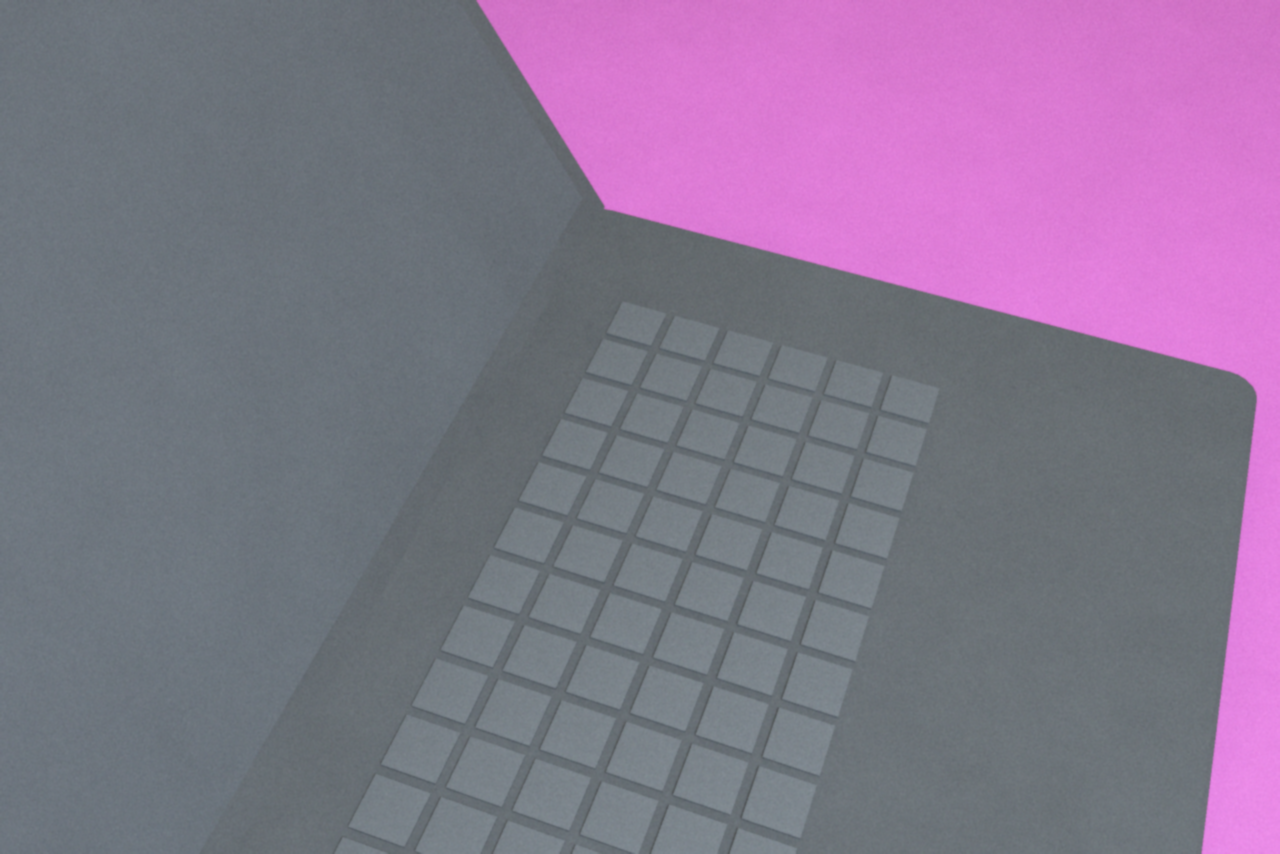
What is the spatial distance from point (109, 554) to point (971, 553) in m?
0.245

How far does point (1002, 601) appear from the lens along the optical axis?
442mm

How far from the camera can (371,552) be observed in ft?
1.428

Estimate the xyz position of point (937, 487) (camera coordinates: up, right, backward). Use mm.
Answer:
(-19, 93, -469)

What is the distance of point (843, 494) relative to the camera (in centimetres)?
46.6

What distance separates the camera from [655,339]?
1.662 ft

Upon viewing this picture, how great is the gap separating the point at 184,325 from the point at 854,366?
0.719ft

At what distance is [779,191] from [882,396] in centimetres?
11.8

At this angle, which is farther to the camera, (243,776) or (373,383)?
(373,383)

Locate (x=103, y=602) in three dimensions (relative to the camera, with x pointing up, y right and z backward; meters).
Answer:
(-0.042, -0.129, -0.361)

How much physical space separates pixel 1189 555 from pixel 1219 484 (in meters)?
0.032

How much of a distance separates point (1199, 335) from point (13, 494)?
1.286 ft

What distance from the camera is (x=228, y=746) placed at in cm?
38.7

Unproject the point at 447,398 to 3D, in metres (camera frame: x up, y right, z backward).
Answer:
(0.009, -0.060, -0.469)

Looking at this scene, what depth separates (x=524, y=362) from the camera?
0.498 m

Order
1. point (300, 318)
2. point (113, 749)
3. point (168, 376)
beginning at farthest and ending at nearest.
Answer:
point (300, 318)
point (168, 376)
point (113, 749)

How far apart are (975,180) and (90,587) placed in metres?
0.369

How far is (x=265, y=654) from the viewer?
15.73 inches

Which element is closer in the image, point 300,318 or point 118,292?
point 118,292

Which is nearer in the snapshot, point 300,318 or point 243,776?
point 243,776

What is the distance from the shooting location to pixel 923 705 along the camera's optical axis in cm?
41.8

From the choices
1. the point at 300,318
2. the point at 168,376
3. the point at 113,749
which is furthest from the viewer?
the point at 300,318

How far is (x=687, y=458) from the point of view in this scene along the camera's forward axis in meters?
0.472
